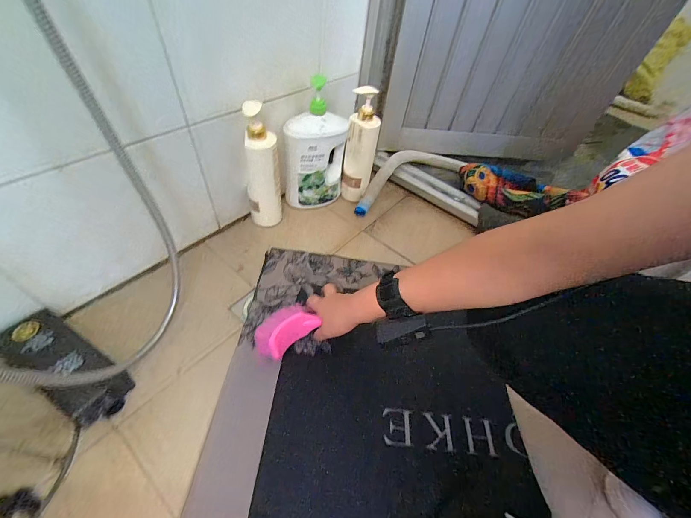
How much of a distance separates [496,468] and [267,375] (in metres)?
0.387

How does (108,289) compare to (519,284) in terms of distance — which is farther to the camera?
(108,289)

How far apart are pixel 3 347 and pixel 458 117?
111.6cm

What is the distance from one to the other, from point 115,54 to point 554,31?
38.52 inches

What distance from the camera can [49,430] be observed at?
0.433 m

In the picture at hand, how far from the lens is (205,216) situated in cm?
65.9

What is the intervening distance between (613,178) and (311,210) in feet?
2.664

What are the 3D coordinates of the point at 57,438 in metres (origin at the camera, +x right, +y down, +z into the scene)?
(-0.413, 0.258, 0.427)

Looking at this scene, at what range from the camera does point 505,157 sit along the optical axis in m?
1.046

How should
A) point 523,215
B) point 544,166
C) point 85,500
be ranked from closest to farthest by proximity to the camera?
1. point 85,500
2. point 523,215
3. point 544,166

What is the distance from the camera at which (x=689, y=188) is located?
240mm

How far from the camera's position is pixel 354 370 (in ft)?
1.755

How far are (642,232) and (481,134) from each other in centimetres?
81.0

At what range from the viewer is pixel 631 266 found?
28.0 cm

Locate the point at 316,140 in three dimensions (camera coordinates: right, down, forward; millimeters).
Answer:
(-63, -261, 655)

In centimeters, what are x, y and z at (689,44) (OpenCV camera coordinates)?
(156.2, -97.4, 135.3)

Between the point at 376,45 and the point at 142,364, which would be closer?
the point at 142,364

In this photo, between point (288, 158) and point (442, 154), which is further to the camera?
point (442, 154)

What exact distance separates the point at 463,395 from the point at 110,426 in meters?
0.554

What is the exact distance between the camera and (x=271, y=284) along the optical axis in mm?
624

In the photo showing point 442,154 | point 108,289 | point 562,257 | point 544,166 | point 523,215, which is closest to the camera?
point 562,257

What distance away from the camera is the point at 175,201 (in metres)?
0.579

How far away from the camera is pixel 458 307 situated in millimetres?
370
